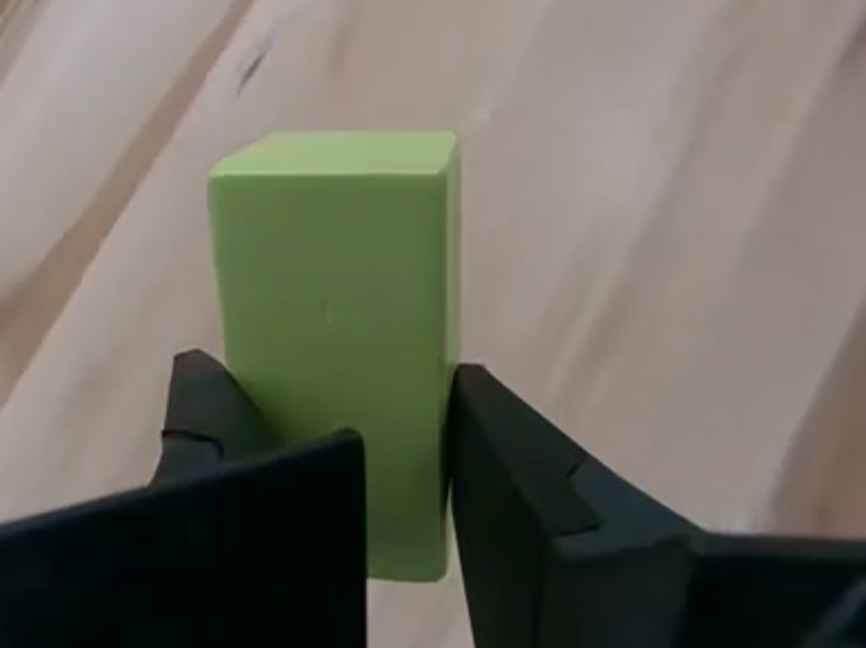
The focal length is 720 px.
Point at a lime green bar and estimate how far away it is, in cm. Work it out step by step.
Location: (331, 285)
Endpoints: (225, 356), (456, 356)
Size in the image = 456 - 225 = 231 px
True size: about 3.0 cm
Depth = focal length * true size / size in the image = 720 * 3.0 / 231 = 9.4 cm
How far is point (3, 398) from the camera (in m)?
0.220
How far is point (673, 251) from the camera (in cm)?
22.7
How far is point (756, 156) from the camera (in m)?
0.230
